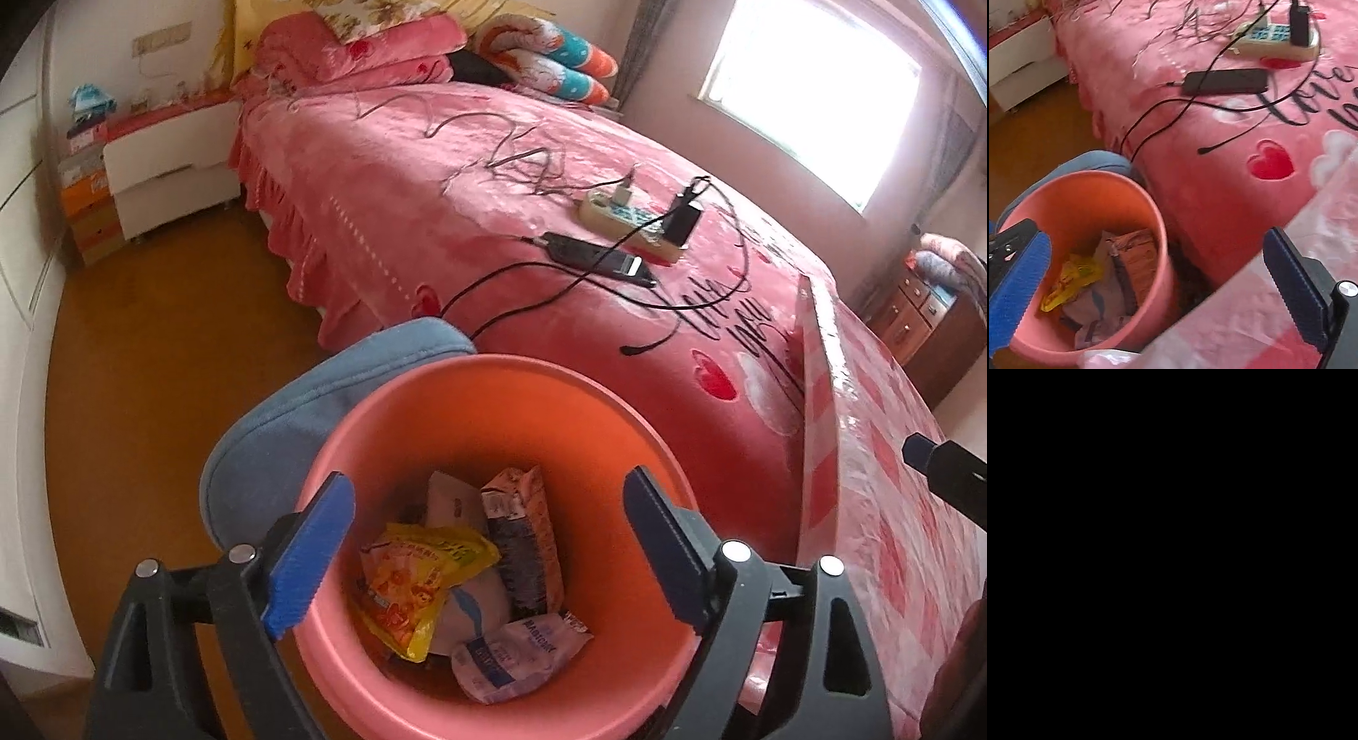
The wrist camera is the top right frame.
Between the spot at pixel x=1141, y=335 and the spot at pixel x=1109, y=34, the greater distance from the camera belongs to the spot at pixel x=1109, y=34.
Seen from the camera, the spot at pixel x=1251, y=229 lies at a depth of 27.3 cm.
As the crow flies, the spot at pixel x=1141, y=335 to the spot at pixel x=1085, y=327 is 13.9 cm.
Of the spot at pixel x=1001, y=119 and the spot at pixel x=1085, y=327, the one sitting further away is the spot at pixel x=1001, y=119.
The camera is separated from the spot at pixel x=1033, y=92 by 146.0 cm.
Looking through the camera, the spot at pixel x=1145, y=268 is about 35.1 cm away.
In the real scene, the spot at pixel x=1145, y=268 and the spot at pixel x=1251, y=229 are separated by 15.0 cm, point to point.
